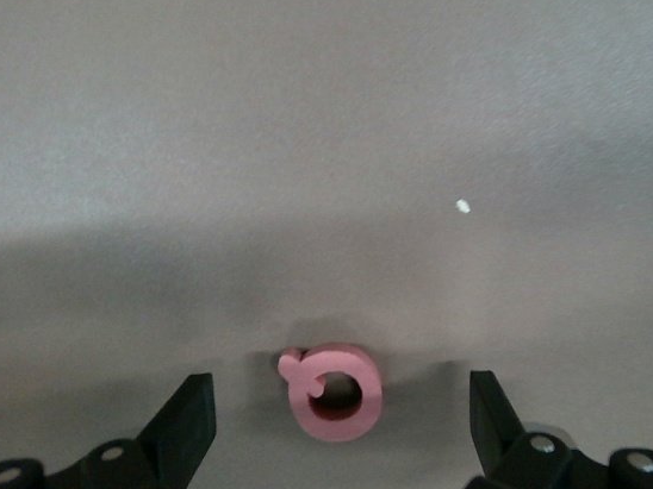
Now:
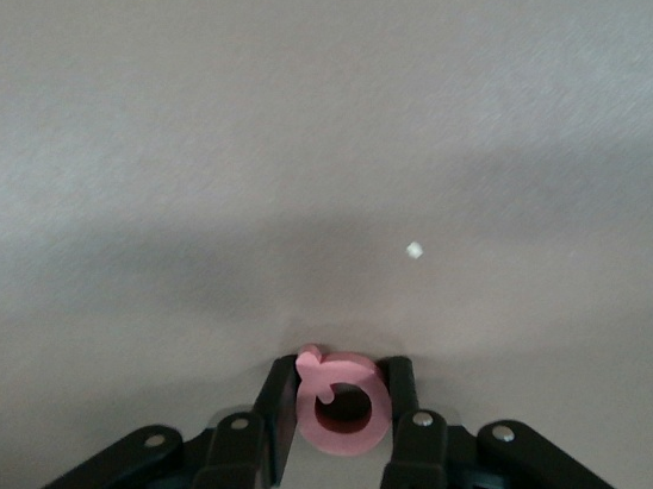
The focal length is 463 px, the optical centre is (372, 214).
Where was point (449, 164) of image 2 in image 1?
[496, 121]
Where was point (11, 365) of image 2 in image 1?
[75, 326]
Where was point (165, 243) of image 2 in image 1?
[219, 205]
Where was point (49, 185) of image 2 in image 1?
[107, 151]
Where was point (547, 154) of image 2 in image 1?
[593, 108]
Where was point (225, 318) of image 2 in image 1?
[278, 277]
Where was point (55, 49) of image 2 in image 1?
[111, 20]
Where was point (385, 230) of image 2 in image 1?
[433, 187]
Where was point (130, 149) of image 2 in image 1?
[184, 114]
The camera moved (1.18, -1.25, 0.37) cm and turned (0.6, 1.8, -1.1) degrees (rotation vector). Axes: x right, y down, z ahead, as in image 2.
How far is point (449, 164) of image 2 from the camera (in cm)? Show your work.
Match in image 1: (496, 121)
Lens distortion: small
Without the rotation = (496, 121) rotated by (-0.6, -1.8, 1.1) degrees = (482, 129)
Shift in y = 129 - 164 = -35 px
Pixels from centre = 129 - 214 = -85 px
Depth = (focal length * move down - pixels from centre * move ahead) / shift = (463 * (-1.25) - (-85) * 0.37) / (-35) = (-578.75 - (-31.45)) / (-35) = -547.3 / (-35) = 15.6 cm
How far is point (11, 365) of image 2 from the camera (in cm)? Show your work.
Match in image 1: (75, 326)
Lens distortion: small
Without the rotation = (75, 326) rotated by (-0.6, -1.8, 1.1) degrees = (51, 328)
Shift in x = 51 - 11 = 40 px
Pixels from centre = 51 - 372 = -321 px
Depth = (focal length * move right - pixels from centre * move ahead) / shift = (463 * 1.18 - (-321) * 0.37) / 40 = (546.34 - (-118.77)) / 40 = 665.11 / 40 = 16.6 cm
